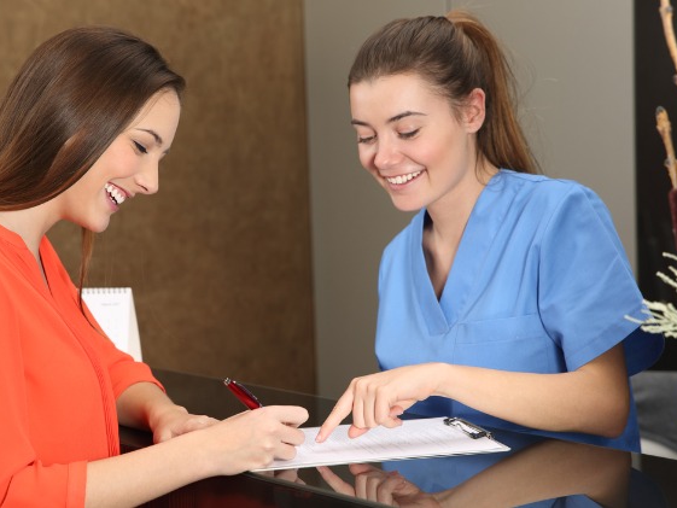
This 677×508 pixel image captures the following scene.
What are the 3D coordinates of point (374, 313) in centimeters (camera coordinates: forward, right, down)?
(437, 16, 26)

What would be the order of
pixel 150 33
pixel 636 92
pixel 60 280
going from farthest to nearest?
pixel 150 33 → pixel 636 92 → pixel 60 280

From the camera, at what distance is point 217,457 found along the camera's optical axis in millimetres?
1201

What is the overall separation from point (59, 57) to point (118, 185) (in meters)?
0.19

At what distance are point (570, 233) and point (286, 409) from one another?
2.32 feet

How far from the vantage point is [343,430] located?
143cm

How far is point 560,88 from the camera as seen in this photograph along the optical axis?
3499mm

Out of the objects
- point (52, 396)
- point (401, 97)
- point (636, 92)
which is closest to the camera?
point (52, 396)

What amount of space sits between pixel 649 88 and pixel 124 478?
253cm

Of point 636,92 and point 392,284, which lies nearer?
point 392,284

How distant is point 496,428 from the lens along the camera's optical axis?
56.6 inches

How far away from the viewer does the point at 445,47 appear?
74.8 inches

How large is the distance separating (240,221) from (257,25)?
2.88 ft

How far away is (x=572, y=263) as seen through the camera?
1714mm

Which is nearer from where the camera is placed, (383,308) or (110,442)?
(110,442)

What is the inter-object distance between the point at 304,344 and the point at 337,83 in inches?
48.4

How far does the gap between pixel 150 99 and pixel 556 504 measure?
765 mm

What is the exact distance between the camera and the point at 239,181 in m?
4.43

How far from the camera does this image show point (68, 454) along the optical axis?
1248 millimetres

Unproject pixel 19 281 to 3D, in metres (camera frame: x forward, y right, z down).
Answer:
(1.22, -0.40, 0.03)

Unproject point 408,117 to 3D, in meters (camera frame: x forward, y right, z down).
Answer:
(1.84, 0.13, -0.25)

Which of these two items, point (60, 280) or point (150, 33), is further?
point (150, 33)

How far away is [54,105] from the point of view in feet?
4.24
